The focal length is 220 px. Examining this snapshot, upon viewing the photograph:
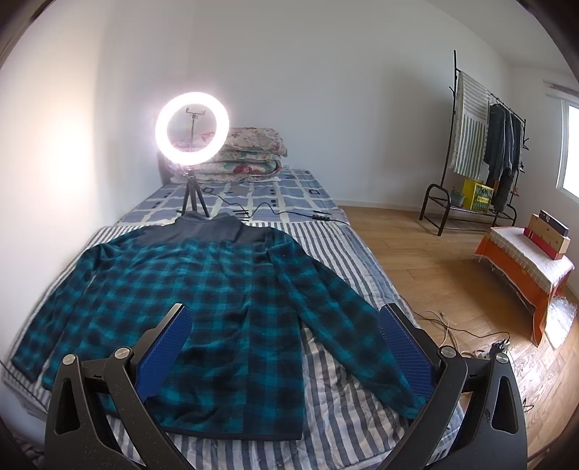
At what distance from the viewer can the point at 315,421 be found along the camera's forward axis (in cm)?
24.6

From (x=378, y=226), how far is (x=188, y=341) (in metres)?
1.57

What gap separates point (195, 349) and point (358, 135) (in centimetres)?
190.2

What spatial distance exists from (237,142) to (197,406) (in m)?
1.26

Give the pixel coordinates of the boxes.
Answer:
(548, 234)

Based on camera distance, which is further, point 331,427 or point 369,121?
point 369,121

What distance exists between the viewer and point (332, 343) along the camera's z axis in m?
0.37

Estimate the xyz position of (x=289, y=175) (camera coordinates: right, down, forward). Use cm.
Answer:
(4.5, -45.4, 154.9)

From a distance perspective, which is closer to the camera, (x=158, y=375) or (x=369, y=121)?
(x=158, y=375)

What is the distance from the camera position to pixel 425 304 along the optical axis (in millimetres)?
874

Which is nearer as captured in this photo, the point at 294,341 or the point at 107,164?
the point at 294,341

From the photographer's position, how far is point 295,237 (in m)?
0.73

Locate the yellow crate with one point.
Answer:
(476, 195)

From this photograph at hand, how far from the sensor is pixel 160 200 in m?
1.04

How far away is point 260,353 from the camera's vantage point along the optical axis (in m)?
0.34

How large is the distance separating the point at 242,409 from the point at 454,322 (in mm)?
1000

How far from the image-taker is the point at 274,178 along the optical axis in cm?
142.5

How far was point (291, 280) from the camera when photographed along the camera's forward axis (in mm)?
505

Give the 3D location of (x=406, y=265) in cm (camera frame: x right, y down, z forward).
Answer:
(72.1, 15.1, 116.0)
